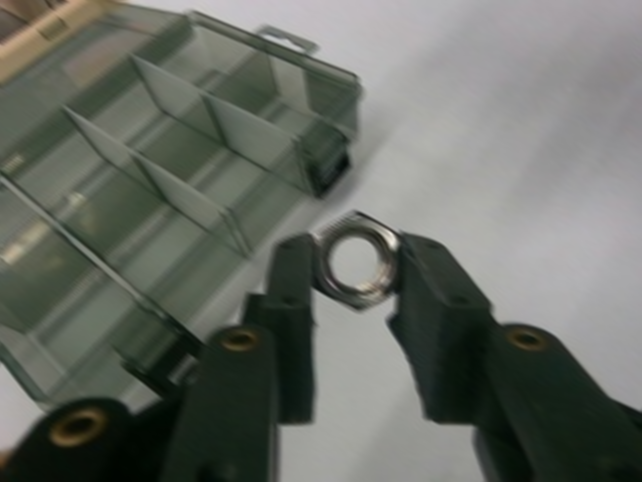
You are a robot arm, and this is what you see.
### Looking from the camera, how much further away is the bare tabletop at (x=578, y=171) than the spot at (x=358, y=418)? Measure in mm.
46

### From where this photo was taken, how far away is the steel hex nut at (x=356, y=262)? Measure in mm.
213

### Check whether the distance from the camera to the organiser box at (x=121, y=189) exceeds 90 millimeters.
Yep

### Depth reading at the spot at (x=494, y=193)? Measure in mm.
223

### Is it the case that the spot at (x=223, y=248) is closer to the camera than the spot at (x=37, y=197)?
Yep

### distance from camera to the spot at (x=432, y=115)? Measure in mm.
255

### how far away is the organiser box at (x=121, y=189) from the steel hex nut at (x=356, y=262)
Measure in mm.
120

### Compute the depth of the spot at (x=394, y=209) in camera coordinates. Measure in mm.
225

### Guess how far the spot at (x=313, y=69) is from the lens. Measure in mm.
233

